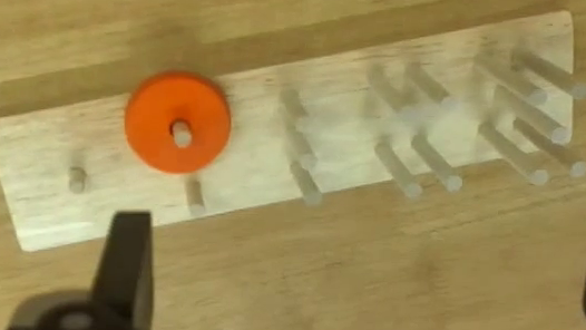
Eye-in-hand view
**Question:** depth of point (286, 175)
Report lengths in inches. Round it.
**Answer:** approximately 12 inches

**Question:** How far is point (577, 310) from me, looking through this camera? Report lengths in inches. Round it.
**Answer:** approximately 15 inches

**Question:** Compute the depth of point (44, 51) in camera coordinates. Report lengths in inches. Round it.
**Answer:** approximately 11 inches

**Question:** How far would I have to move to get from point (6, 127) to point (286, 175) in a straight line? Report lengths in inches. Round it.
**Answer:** approximately 4 inches

